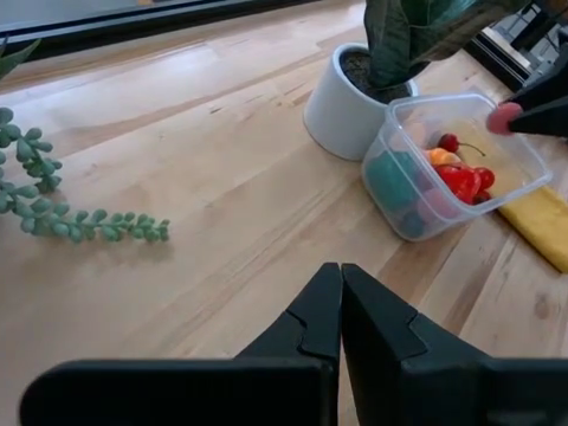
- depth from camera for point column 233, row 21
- around 0.458 meters
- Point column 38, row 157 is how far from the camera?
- around 0.246 meters
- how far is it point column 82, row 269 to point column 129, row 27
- around 0.246 meters
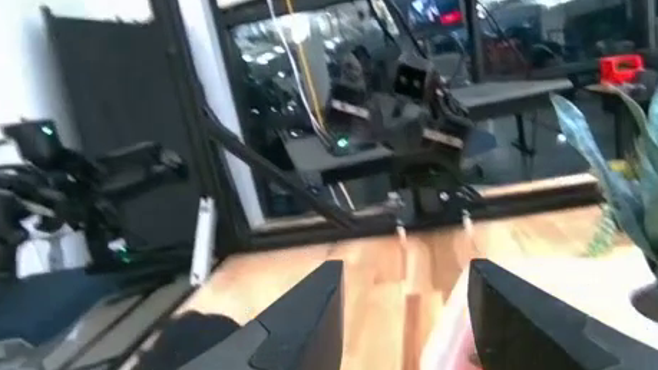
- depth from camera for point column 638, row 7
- around 2.860 meters
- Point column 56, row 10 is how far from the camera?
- around 2.792 meters
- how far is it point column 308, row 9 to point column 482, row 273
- around 3.433 meters
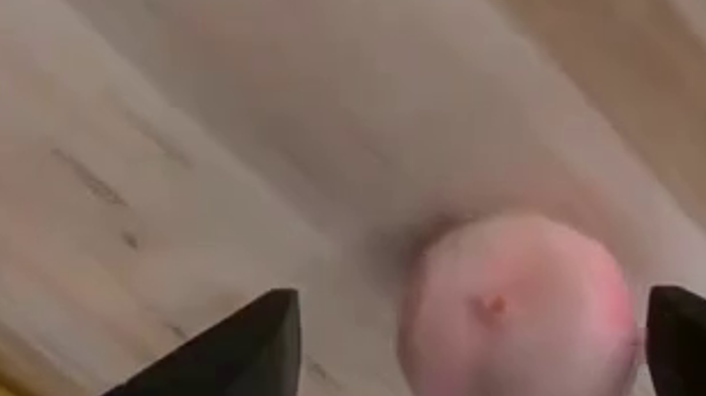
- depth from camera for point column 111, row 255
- around 0.126 meters
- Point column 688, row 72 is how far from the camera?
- around 0.097 meters
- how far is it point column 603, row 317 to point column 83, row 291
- around 0.087 meters
